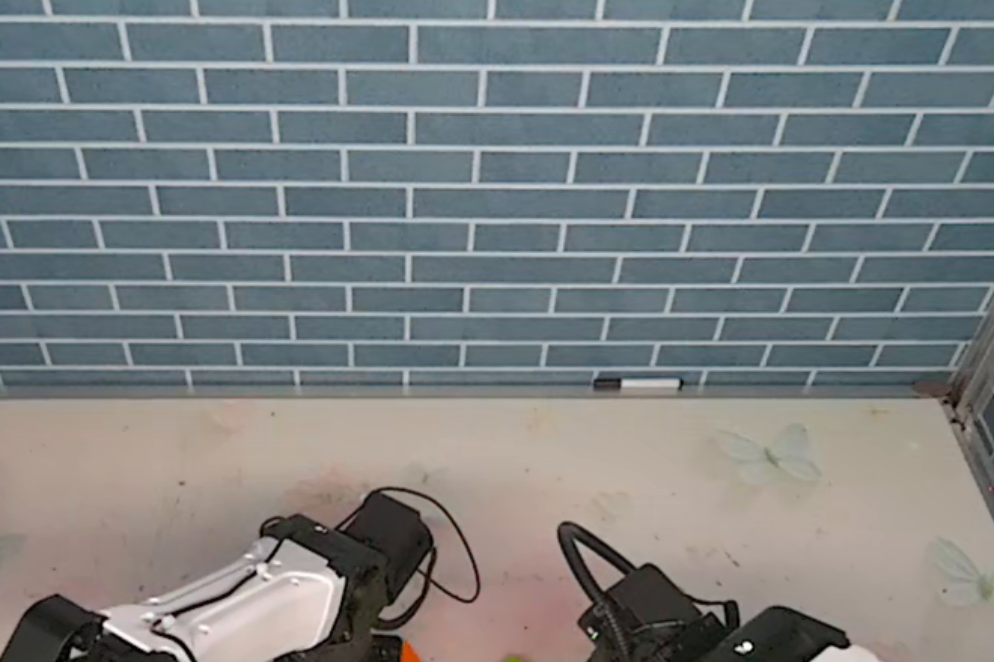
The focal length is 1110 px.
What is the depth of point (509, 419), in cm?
121.2
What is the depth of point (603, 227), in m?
1.106
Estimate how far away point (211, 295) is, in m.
1.175
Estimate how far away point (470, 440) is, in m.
1.211
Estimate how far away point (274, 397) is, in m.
1.269
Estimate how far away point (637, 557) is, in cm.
109.7
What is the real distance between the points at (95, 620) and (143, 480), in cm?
60.3
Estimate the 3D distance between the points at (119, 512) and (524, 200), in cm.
50.9
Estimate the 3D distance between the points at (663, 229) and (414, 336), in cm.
28.5
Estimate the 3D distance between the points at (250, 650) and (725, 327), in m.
0.780
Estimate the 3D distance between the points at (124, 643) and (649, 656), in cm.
31.3
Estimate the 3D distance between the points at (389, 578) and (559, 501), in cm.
37.5
